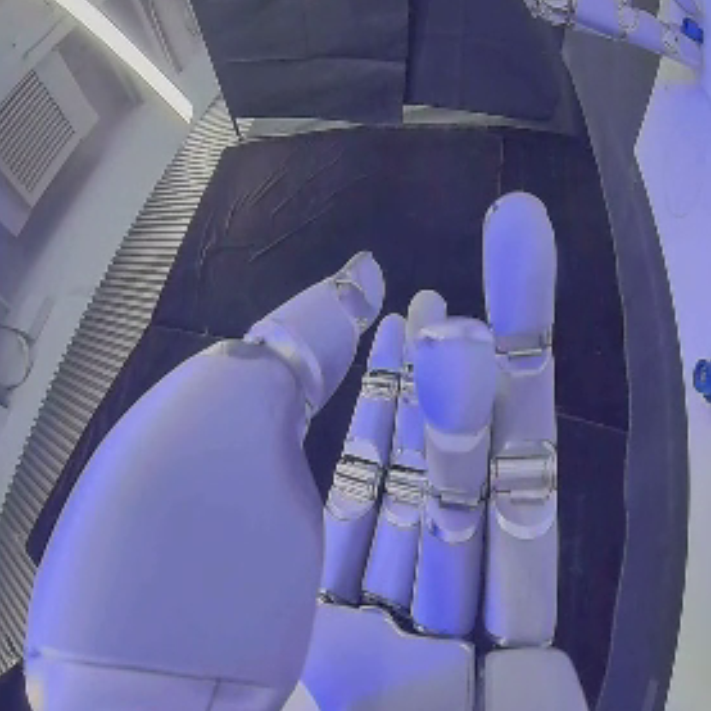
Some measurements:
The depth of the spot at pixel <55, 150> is 126 cm.
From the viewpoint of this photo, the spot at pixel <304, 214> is 107 cm away.
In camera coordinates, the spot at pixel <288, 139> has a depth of 128 cm.
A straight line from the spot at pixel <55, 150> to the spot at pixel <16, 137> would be 23 cm long.
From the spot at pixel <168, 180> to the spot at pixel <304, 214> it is 87 cm.
